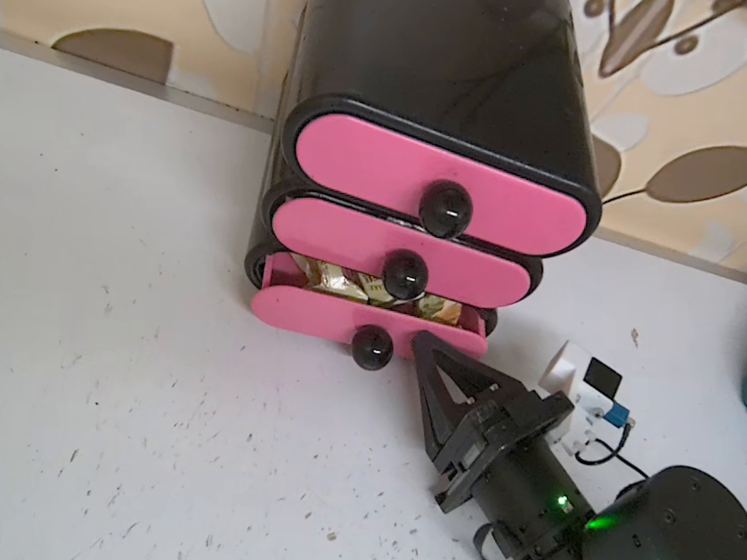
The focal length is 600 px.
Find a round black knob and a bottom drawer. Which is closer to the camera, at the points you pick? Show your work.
Round black knob: at (443, 211), depth: about 33.0 cm
Bottom drawer: at (288, 307), depth: about 41.9 cm
Compare the depths: 33.0 < 41.9
Answer: round black knob
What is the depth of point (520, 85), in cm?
36.2
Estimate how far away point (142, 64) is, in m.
0.526
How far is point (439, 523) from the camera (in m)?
0.421
